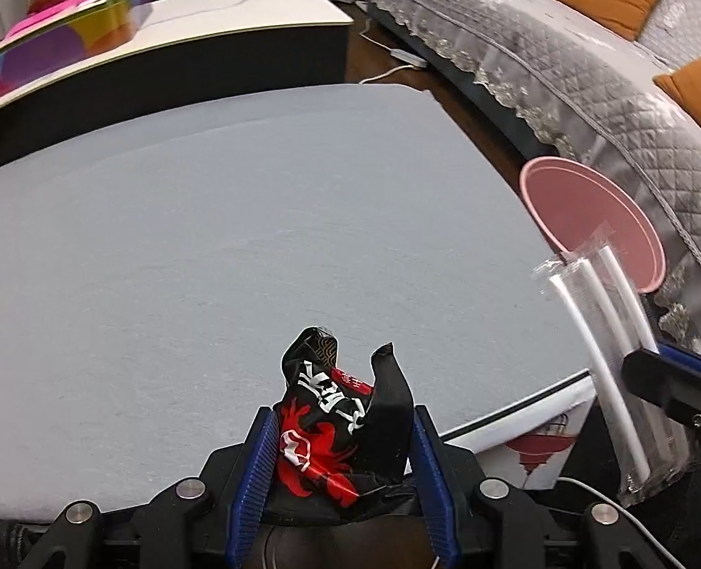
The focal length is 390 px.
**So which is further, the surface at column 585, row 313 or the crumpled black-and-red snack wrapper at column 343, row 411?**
The surface at column 585, row 313.

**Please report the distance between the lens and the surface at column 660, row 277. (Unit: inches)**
15 in.

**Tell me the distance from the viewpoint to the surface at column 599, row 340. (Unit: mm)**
121 mm.

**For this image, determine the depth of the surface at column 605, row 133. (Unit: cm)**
60 cm.

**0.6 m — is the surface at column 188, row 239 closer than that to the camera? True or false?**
True.

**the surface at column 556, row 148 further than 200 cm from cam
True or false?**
False.

